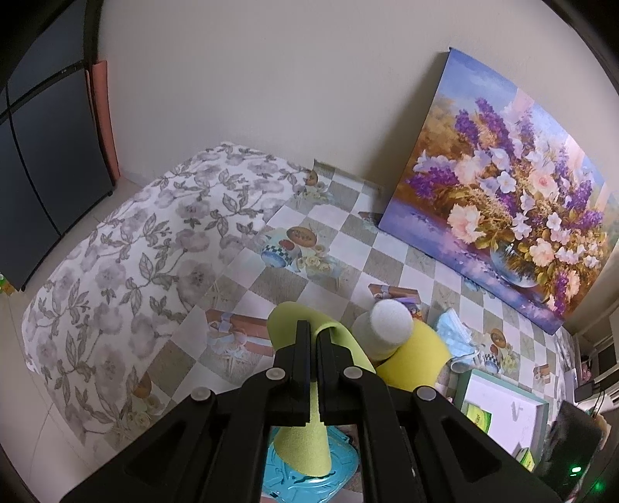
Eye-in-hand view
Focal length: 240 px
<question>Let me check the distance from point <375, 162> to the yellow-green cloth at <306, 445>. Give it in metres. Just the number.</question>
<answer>0.513</answer>
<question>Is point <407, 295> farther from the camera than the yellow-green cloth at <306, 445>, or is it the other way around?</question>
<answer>point <407, 295></answer>
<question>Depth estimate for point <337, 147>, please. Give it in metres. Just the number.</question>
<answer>0.484</answer>
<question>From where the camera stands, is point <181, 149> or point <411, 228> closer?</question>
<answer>point <411, 228></answer>
